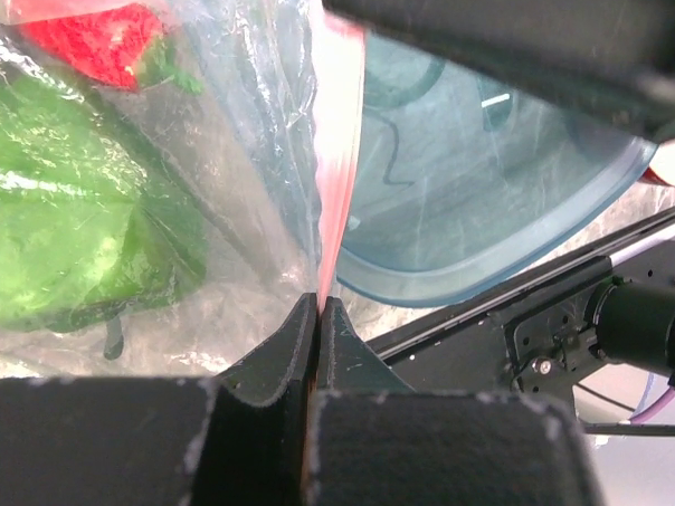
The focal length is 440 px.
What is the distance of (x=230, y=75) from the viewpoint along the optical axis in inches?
8.59

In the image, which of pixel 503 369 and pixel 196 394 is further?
pixel 503 369

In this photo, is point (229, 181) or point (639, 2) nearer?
point (639, 2)

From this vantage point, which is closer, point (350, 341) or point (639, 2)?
point (639, 2)

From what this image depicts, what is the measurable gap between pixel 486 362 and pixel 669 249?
19.9cm

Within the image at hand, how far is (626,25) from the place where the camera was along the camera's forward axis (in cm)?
7.4

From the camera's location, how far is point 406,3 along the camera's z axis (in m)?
0.09

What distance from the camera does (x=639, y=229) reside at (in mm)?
355

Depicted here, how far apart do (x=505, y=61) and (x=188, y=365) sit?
0.21 metres

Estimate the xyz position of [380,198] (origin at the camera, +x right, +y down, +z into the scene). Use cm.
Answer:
(2.6, -3.3, 26.3)

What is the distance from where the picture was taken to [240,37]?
216mm

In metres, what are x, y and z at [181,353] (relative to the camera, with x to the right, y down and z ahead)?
(-0.081, 0.052, 0.227)

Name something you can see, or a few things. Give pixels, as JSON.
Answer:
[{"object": "zipper", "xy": [340, 140]}]

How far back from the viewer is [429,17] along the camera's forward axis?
91 mm

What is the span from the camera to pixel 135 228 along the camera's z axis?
0.685 ft

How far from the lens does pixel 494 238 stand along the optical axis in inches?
11.77

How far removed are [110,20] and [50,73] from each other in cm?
3.5

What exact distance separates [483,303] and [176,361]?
7.91 inches
